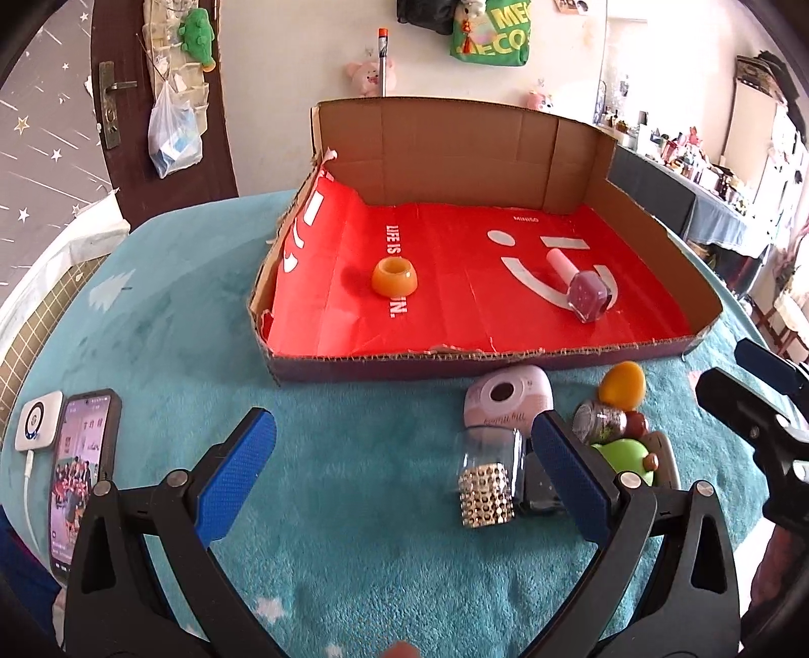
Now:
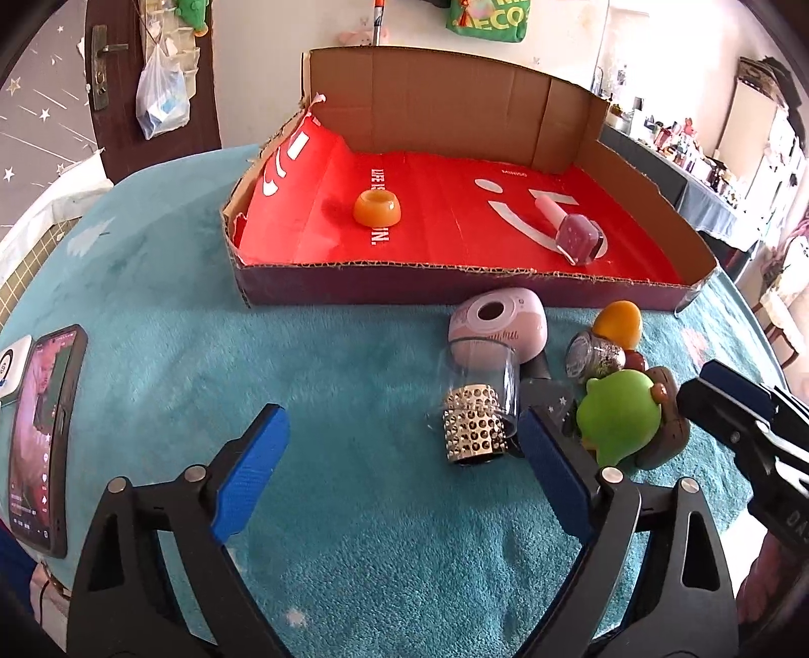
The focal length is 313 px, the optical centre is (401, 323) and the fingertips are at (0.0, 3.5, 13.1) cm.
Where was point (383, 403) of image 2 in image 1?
[407, 476]
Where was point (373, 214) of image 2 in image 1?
[390, 285]
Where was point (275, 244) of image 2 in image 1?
[299, 327]
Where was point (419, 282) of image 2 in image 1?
[436, 366]
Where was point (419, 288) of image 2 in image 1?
[436, 371]
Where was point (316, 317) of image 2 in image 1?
[342, 395]
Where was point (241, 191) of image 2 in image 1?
[264, 279]
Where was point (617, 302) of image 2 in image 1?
[622, 363]
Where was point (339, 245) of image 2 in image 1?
[360, 318]
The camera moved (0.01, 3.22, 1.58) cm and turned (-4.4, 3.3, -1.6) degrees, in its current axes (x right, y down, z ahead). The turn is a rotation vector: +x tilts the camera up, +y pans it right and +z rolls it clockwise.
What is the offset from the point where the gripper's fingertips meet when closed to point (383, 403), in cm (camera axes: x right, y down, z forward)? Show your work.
In image 1: (407, 476)
Lens distortion: too large to triangulate
Depth ≈ 14.3 cm
Right of the camera ≈ -0.9 cm
Down from the camera ≈ 3.8 cm
From the fingertips = (right, down, depth) - fingertips = (-0.9, 3.8, 14.3) - (0.0, 3.5, 13.1) = (-0.9, 0.3, 1.2) cm
Is that point where the fingertips would close? maybe
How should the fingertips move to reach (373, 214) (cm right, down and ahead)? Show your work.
In image 1: (390, 285)
Lens distortion: too large to triangulate
Depth ≈ 22.3 cm
Right of the camera ≈ -2.1 cm
Down from the camera ≈ -8.1 cm
From the fingertips = (right, down, depth) - fingertips = (-2.1, -8.1, 22.3) - (0.0, 3.5, 13.1) = (-2.1, -11.6, 9.2) cm
Is that point where the fingertips would close? no
